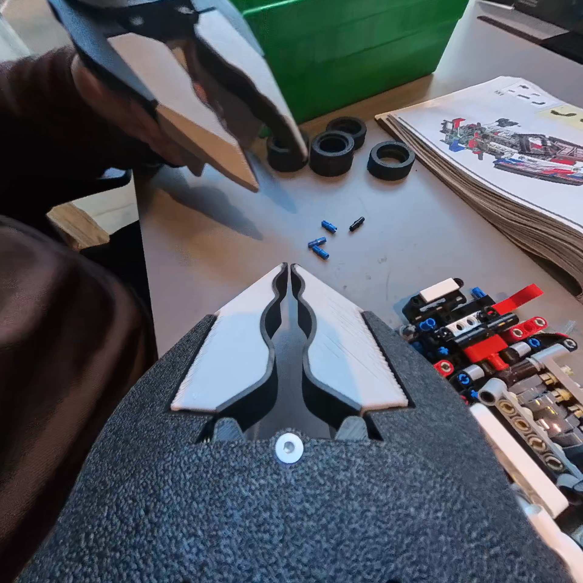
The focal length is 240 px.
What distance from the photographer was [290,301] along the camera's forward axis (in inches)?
7.33

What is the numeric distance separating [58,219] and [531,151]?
968 mm

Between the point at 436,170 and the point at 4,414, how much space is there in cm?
36.4

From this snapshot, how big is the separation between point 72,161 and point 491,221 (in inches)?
15.77

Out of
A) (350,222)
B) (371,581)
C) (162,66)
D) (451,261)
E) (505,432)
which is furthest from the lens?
(350,222)

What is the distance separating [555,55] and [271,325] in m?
0.550

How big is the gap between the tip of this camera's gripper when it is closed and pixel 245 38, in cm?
14.7

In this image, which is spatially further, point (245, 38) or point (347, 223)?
point (347, 223)

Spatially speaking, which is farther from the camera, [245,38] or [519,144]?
[519,144]

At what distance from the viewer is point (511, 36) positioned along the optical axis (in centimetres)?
36.8

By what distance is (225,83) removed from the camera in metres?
0.158

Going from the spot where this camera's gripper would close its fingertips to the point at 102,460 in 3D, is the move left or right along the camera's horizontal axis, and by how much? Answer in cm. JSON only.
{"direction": "left", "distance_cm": 4.0}

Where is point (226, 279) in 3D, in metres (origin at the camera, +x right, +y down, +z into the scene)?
(-0.052, -0.010, 0.199)

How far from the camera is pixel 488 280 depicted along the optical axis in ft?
0.605

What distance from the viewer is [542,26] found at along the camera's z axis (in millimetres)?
378

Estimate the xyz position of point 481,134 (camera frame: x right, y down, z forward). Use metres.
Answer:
(0.190, -0.158, 0.245)

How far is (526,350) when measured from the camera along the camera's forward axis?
0.440 feet

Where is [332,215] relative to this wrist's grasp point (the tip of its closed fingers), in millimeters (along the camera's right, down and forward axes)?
(39, -56, 72)

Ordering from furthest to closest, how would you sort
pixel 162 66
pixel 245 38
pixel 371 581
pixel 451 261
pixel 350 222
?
pixel 350 222
pixel 451 261
pixel 245 38
pixel 162 66
pixel 371 581

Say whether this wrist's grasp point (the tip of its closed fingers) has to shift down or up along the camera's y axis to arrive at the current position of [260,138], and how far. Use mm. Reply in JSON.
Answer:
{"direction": "up", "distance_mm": 165}

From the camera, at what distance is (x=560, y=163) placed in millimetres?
211

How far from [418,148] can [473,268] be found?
0.466 feet

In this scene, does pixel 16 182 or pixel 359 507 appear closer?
pixel 359 507

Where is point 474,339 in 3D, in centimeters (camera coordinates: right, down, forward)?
(9.8, 2.6, 13.1)

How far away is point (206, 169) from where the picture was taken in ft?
0.872

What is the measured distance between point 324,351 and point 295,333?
95mm

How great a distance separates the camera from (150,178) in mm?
265
